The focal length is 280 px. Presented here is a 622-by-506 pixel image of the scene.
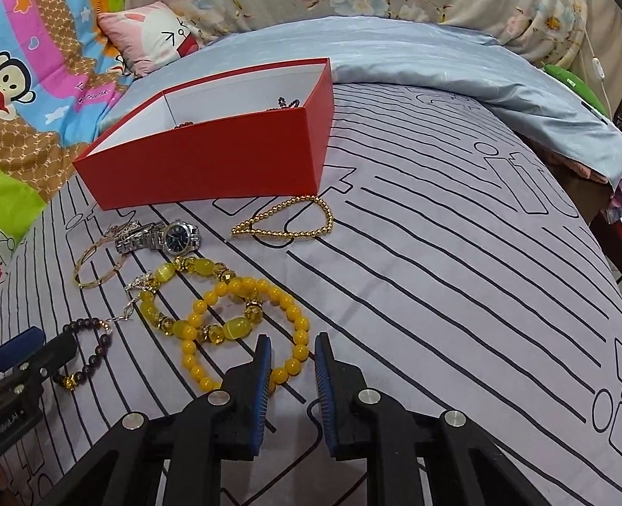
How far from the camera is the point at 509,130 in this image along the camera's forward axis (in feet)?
0.880

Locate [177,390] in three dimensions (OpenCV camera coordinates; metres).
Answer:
(-0.067, 0.068, 0.118)

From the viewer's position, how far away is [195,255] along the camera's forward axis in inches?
7.00

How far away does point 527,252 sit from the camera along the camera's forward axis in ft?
0.476

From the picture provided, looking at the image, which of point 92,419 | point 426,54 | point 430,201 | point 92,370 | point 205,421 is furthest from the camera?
point 426,54

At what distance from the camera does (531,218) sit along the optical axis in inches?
6.40

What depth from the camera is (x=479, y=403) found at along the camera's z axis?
0.098 m

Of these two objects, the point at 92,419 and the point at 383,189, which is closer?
the point at 92,419

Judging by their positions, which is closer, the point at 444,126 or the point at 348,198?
the point at 348,198

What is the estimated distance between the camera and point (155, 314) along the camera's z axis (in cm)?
14.5

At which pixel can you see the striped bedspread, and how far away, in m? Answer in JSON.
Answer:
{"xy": [451, 287], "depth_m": 0.139}

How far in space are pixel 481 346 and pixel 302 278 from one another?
0.335 ft

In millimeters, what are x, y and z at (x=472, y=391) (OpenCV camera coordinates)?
(75, 61, 102)

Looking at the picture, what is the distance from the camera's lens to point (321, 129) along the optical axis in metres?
0.208

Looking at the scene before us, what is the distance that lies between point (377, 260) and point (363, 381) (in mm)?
83

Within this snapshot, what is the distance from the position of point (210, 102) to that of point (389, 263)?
0.311 m

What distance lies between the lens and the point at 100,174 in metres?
0.196

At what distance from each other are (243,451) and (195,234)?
149 mm
